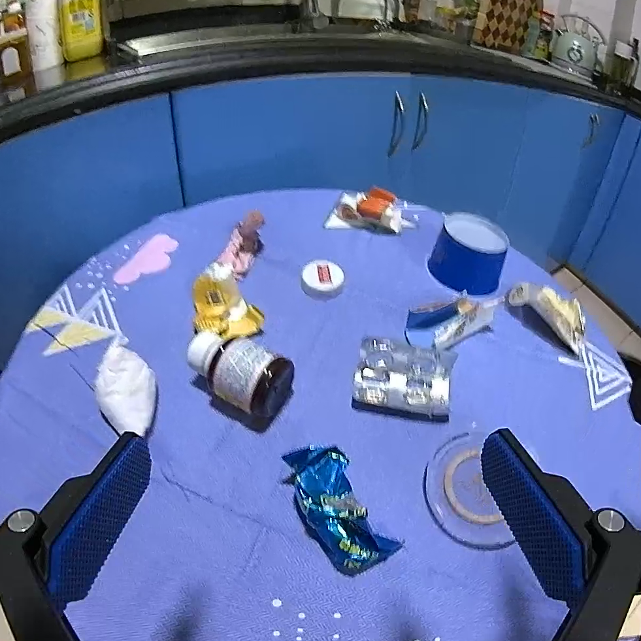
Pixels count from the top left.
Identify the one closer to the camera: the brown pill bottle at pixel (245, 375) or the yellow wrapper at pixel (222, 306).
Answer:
the brown pill bottle
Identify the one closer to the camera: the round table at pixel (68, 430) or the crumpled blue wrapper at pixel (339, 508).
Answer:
the crumpled blue wrapper
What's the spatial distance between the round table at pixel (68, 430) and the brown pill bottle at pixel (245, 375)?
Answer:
14.2 cm
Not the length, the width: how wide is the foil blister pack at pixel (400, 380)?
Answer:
5.0 cm
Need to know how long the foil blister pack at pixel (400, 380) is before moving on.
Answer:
7.5 cm
